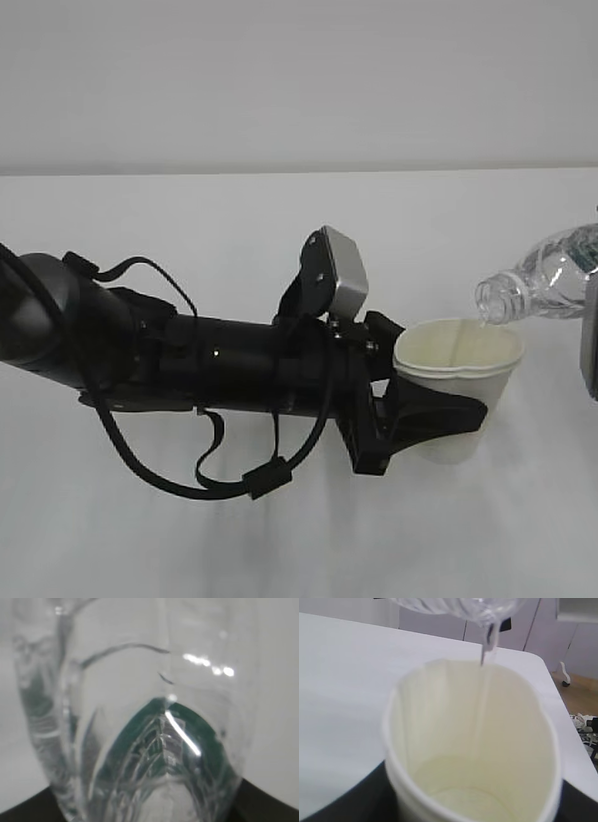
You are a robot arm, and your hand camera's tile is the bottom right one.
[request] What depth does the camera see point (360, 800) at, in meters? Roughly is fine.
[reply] 0.07 meters
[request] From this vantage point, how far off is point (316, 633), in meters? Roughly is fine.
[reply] 0.45 meters
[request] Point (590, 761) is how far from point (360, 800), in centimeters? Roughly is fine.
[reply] 28 centimeters
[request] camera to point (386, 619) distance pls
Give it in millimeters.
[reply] 1424 millimeters
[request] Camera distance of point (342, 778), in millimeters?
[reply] 226 millimeters
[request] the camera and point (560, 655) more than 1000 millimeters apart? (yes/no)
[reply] yes
